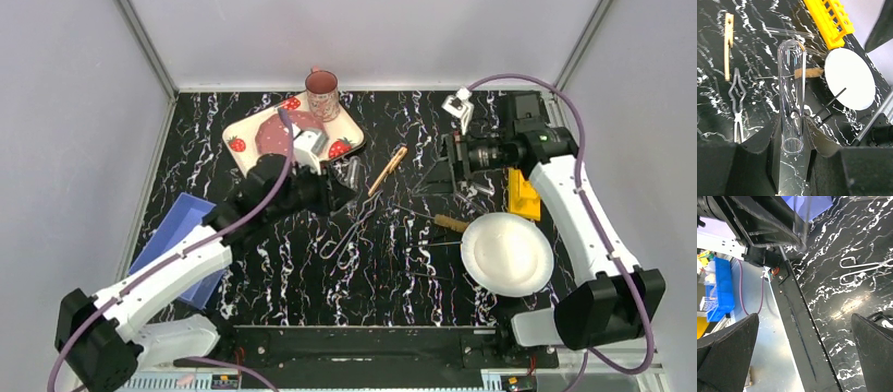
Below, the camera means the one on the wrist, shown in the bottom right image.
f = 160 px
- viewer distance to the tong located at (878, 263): 36.2 cm
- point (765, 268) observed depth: 72.0 cm
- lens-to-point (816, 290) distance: 49.8 cm
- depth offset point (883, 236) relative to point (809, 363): -9.8 cm
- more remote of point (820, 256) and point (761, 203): Point (820, 256)
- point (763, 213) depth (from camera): 21.0 cm
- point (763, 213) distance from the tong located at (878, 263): 28.4 cm
